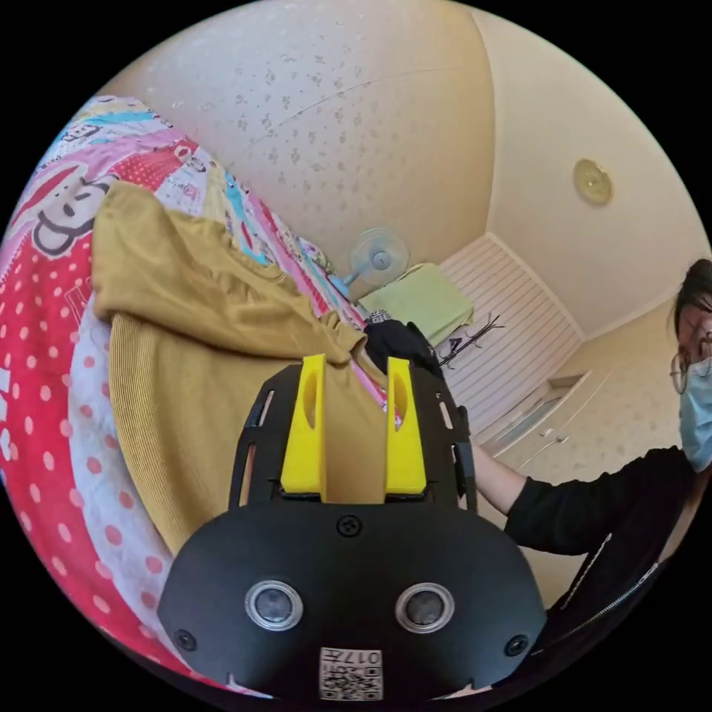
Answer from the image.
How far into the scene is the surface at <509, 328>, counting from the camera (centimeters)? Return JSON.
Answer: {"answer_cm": 243.3}
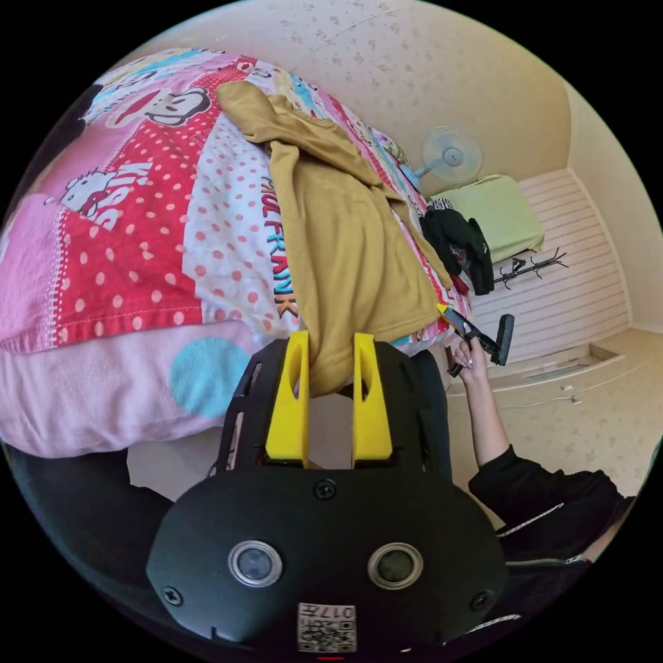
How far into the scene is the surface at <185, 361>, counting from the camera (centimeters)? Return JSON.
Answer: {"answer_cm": 12.0}
